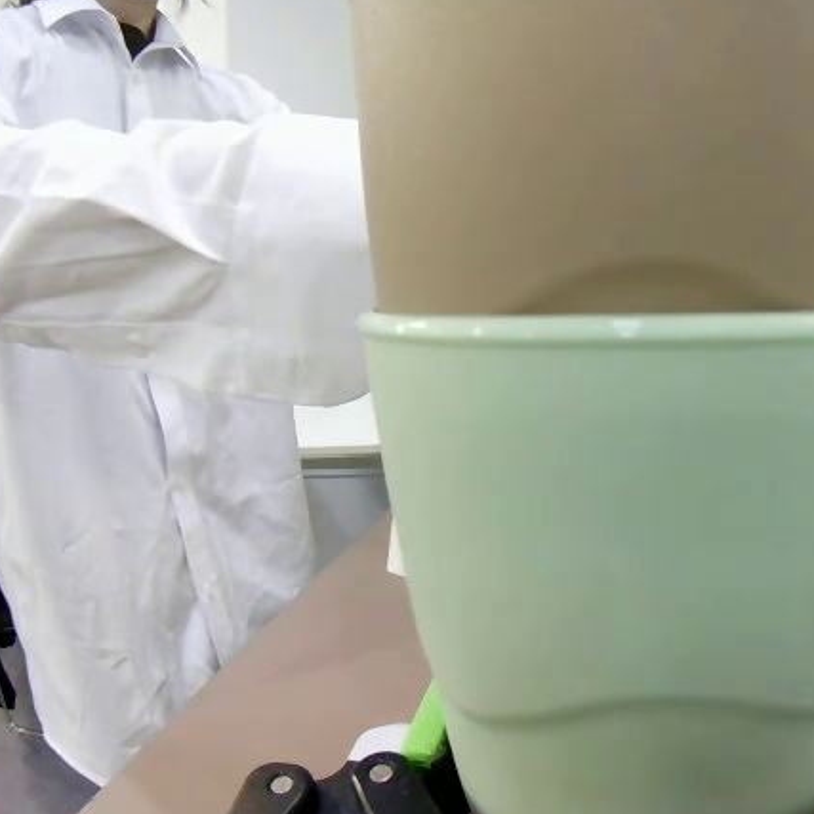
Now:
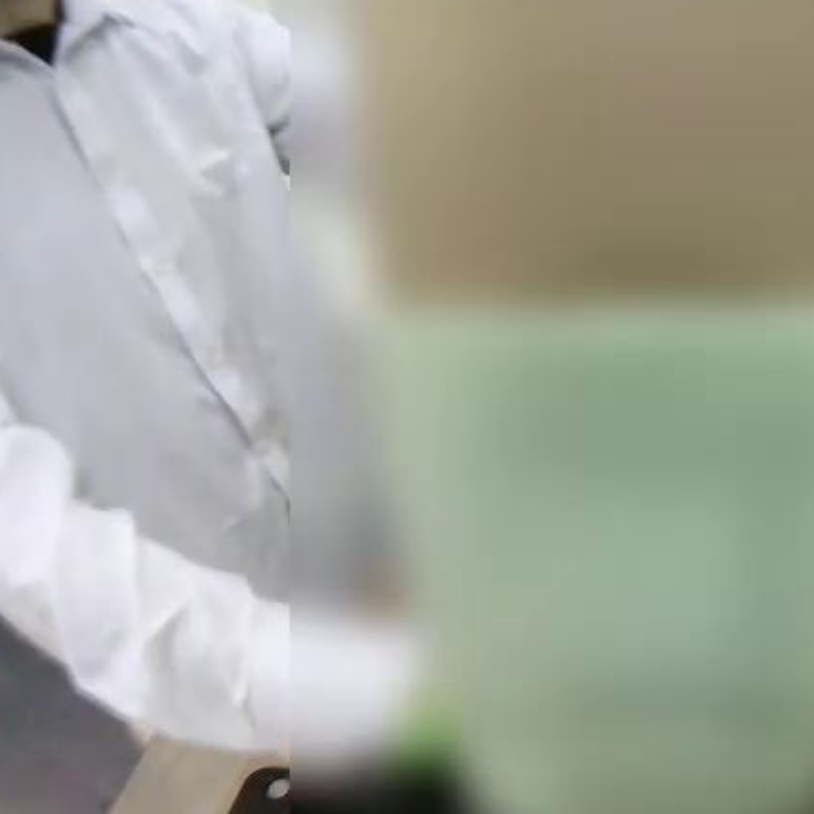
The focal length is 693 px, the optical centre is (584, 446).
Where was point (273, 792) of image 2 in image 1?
on the gripper
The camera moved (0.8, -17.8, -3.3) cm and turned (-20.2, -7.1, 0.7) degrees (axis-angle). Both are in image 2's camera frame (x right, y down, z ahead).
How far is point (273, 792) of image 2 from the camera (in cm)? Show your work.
Same point in image 1: it moves with the camera, so can't triangulate
Depth by eye ≈ 8.6 cm
